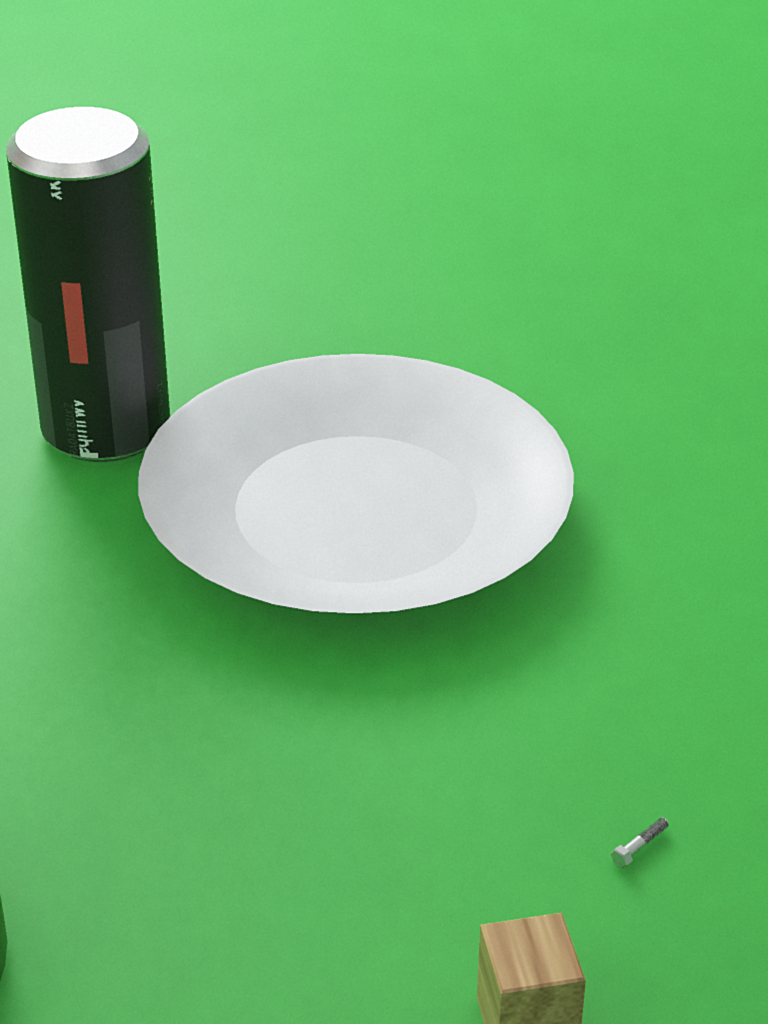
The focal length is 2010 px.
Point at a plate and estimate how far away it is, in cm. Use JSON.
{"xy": [355, 483], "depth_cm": 79.1}
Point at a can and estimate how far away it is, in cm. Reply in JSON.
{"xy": [90, 280], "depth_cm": 75.3}
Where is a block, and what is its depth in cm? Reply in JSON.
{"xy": [529, 972], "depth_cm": 55.9}
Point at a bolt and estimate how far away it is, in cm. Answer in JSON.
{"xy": [638, 843], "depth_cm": 63.8}
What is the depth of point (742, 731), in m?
0.685
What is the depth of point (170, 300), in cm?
90.7
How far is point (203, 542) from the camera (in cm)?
74.6
